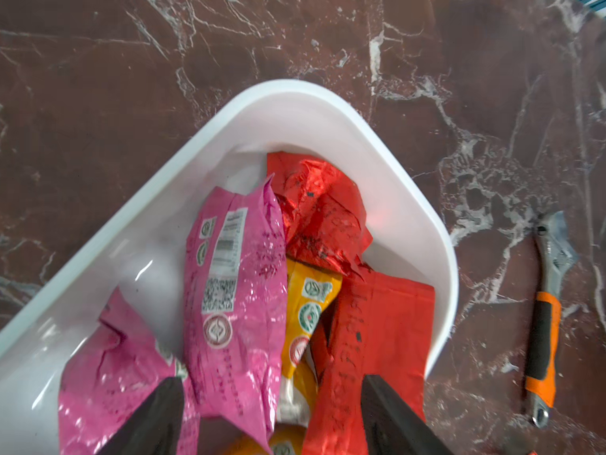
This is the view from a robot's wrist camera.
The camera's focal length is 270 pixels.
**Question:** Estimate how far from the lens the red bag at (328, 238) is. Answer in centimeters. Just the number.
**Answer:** 15

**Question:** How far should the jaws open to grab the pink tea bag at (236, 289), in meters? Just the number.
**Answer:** 0.05

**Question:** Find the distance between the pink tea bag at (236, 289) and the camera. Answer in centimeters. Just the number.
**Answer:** 13

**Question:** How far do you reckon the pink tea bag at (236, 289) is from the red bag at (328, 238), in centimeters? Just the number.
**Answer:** 6

